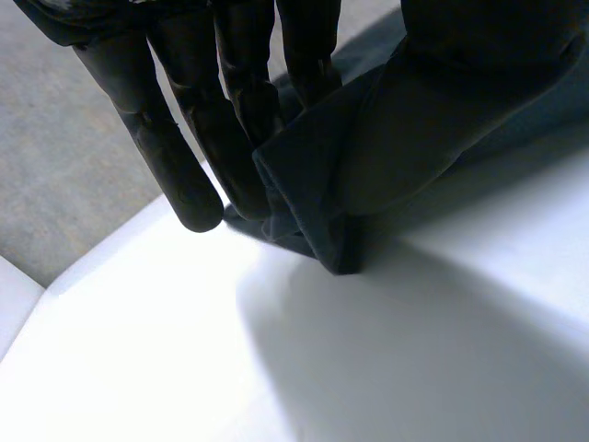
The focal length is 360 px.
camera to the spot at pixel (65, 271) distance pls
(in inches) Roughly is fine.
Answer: 24 inches
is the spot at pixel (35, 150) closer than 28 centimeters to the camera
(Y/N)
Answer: N
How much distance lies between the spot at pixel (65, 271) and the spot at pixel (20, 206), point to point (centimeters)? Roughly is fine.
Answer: 12 centimeters
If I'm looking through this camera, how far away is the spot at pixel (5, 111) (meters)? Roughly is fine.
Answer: 0.53 meters
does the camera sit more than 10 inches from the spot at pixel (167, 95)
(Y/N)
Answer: Y
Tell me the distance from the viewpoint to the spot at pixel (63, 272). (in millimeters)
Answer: 616 millimeters
